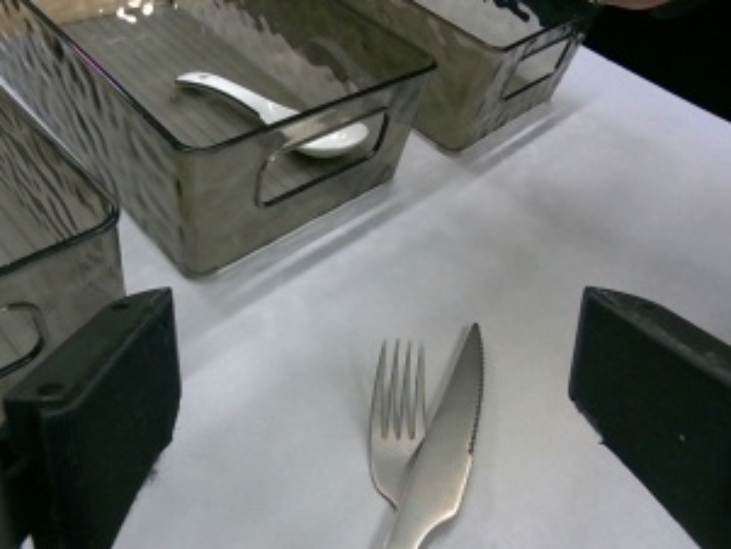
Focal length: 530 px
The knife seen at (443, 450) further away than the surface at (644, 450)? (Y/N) Y
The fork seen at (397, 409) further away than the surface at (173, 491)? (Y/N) Y
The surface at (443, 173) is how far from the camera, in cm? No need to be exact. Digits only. 34
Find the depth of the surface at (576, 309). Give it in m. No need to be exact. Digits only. 0.29
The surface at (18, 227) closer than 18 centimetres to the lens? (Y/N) N
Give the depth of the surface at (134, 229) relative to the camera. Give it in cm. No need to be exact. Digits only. 25
